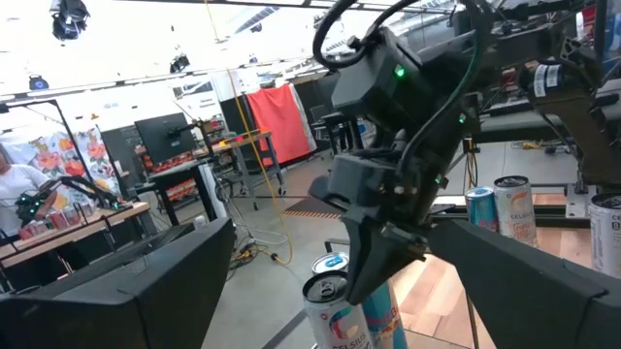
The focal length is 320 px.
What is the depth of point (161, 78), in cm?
465.2
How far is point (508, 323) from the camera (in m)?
0.079
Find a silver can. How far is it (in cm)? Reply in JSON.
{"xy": [333, 261], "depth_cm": 41.2}
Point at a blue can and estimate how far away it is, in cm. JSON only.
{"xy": [380, 308], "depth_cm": 35.9}
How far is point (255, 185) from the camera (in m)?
5.111
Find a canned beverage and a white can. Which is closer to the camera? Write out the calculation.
Canned beverage: pixel (335, 316), depth: about 30.8 cm
White can: pixel (511, 185), depth: about 54.7 cm
Depths: 30.8 < 54.7
Closer to the camera: canned beverage
